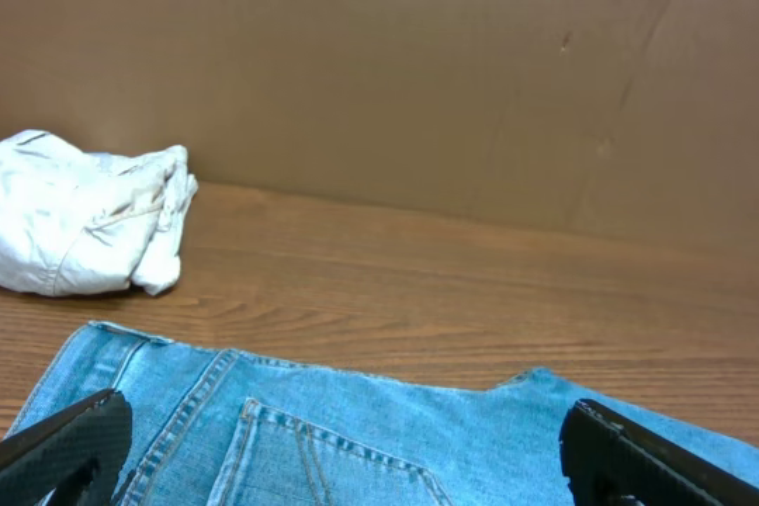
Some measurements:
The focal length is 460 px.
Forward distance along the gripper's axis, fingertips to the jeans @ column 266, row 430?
About 127 mm
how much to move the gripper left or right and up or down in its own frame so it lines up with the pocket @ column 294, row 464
32 mm to the left, then 145 mm down
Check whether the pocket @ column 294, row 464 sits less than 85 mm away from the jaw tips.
No
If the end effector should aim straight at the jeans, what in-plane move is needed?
51 mm to the left, then 142 mm down
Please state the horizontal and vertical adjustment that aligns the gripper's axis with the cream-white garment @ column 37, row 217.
252 mm to the left, then 60 mm down
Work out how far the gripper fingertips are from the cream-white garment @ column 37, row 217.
About 371 mm
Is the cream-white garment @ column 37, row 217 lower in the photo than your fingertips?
No
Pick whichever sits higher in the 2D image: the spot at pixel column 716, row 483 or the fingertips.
The fingertips
